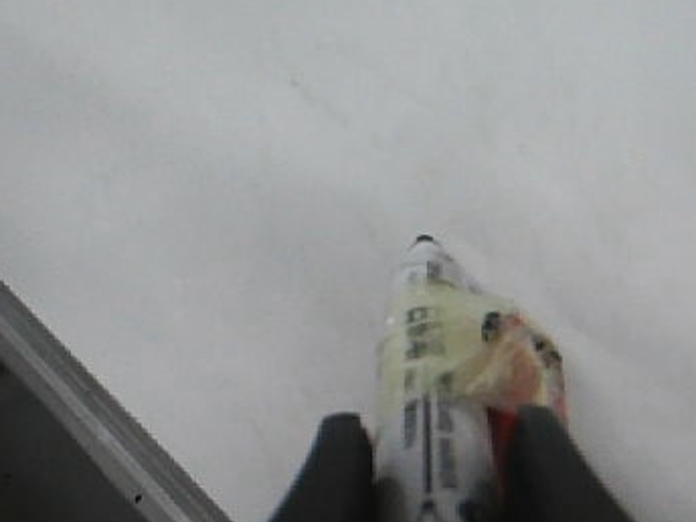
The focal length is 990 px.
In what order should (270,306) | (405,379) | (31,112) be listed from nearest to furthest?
(405,379)
(270,306)
(31,112)

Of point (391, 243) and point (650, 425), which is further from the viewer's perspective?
point (391, 243)

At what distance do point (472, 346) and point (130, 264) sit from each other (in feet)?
0.60

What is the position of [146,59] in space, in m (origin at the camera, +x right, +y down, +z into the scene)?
(-0.054, -0.054, 0.270)

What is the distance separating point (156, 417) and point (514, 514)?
206 millimetres

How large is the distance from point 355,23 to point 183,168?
0.07m

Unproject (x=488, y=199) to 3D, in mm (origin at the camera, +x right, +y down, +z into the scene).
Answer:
(31, -13, 214)

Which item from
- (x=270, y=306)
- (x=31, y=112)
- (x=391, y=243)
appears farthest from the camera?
(x=31, y=112)

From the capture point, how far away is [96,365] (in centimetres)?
30.2

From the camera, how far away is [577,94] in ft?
0.65

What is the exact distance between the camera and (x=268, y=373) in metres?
0.26

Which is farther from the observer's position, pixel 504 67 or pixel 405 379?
pixel 504 67

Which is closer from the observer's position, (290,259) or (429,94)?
(429,94)

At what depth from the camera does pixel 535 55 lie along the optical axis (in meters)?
0.20

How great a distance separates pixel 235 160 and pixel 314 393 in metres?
0.06

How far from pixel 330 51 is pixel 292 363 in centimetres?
7.9

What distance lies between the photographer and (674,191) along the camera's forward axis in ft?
0.62

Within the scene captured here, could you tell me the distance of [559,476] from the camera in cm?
9.5

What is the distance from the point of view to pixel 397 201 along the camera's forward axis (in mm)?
228

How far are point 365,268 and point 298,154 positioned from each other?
0.03 metres

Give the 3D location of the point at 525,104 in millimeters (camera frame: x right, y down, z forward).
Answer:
(37, -33, 204)

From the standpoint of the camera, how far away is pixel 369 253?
0.24 metres

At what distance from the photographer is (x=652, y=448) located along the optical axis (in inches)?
7.85
